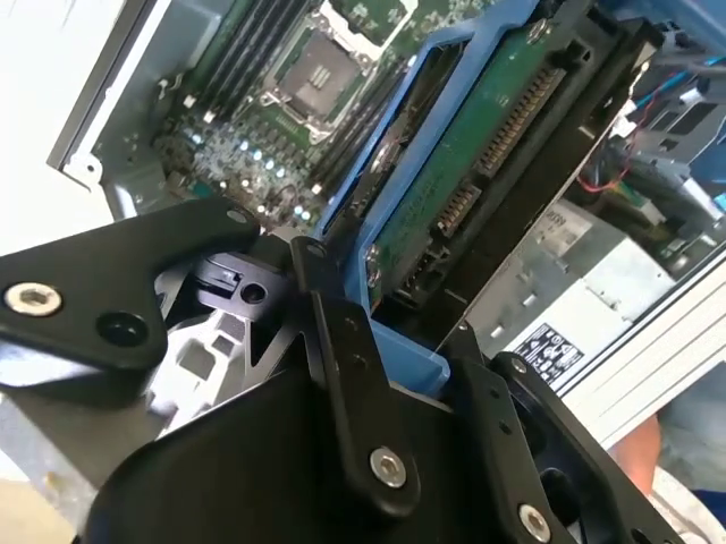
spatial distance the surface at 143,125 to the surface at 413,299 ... 35.4cm
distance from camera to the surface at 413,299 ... 12.2cm
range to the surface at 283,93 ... 41.7cm
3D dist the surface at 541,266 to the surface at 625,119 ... 14.7cm
